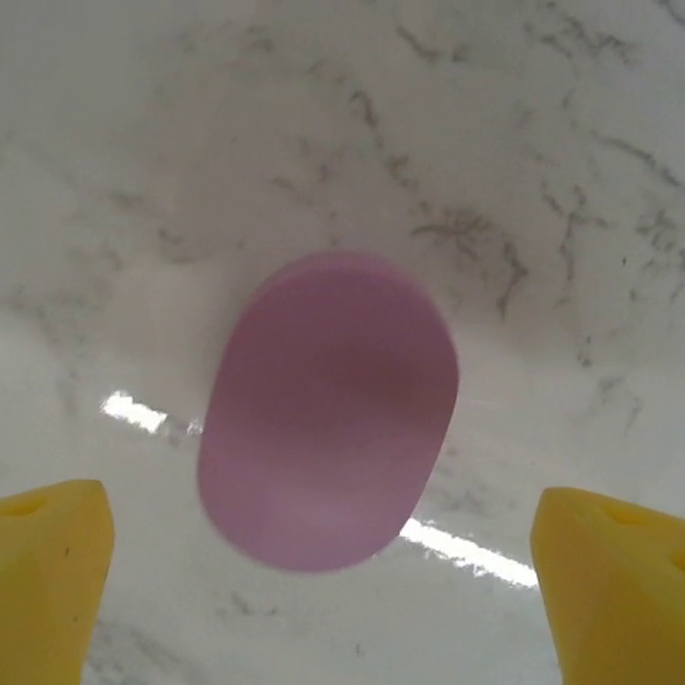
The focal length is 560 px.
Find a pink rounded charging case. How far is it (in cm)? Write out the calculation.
Location: (337, 384)
Edges: (218, 376), (438, 449)
Apparent size = sqrt((438 - 218)^2 + (449 - 376)^2) = 232 px
Actual size ≈ 3.9 cm
Distance from the camera = focal length * actual size / apparent size = 560 * 3.9 / 232 = 9.4 cm
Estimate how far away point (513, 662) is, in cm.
14.3
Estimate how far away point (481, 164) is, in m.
0.10
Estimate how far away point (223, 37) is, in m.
0.10
